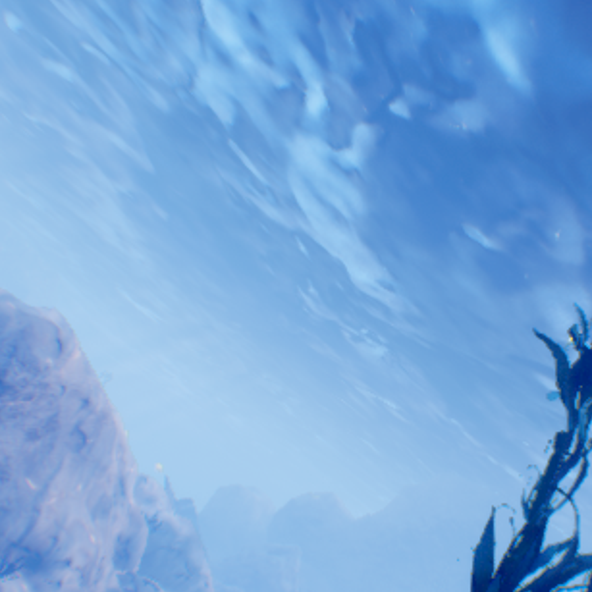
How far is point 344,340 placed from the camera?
25.6 meters

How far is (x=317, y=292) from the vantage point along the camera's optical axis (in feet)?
76.9

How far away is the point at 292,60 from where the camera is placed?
14.3 meters

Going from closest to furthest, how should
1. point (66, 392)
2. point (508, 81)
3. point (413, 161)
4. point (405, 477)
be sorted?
point (508, 81)
point (66, 392)
point (413, 161)
point (405, 477)

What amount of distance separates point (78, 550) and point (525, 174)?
11224 mm

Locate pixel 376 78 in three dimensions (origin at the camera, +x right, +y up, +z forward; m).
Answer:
(1.73, 4.26, 12.89)

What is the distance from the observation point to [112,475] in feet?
45.4

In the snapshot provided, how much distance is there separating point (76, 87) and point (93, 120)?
1.44 meters

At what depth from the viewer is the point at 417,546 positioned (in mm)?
29177

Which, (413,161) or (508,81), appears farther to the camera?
(413,161)

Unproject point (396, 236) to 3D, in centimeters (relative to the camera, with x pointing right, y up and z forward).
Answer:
(281, 156, 1687)

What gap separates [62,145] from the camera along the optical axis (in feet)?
92.9

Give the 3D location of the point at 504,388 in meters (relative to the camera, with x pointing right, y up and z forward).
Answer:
(7.04, -3.12, 19.68)

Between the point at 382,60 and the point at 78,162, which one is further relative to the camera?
the point at 78,162

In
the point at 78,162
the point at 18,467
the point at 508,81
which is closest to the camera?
the point at 508,81

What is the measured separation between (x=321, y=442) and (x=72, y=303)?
1171 inches

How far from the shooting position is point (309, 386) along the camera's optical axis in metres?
34.9

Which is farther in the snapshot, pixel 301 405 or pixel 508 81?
pixel 301 405

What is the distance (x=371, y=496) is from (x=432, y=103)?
148 ft

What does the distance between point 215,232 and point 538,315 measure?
45.4ft

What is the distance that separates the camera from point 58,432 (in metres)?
12.5

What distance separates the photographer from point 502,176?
12484mm

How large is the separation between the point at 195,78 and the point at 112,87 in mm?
4664
